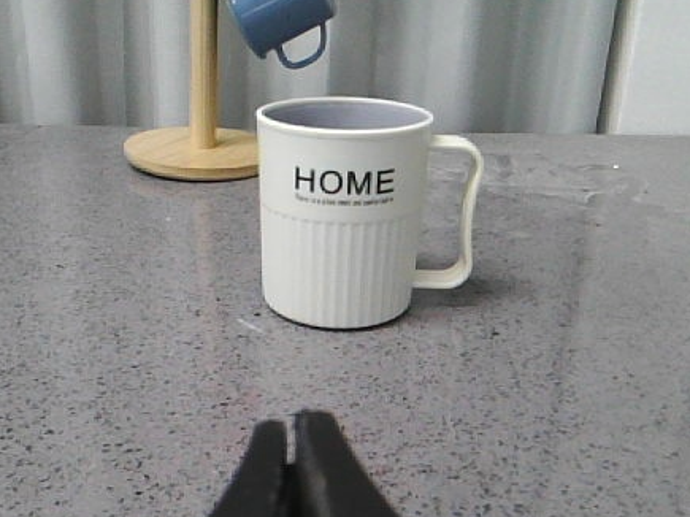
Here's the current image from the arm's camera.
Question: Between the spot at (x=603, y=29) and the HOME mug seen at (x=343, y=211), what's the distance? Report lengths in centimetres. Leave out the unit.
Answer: 53.6

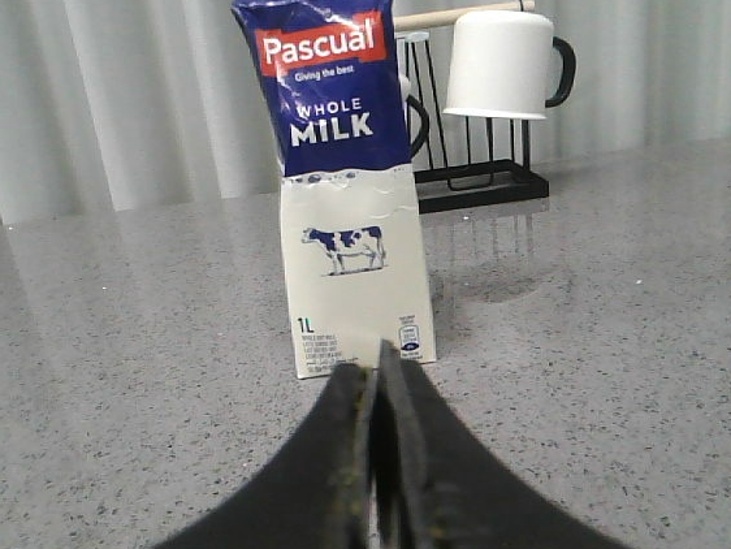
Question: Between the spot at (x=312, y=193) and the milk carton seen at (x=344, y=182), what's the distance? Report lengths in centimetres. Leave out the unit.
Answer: 1.5

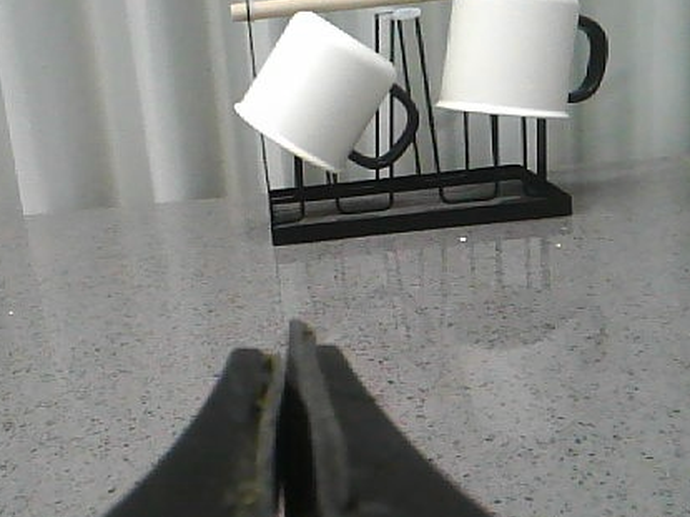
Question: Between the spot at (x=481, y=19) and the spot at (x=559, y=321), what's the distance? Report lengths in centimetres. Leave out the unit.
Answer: 22.8

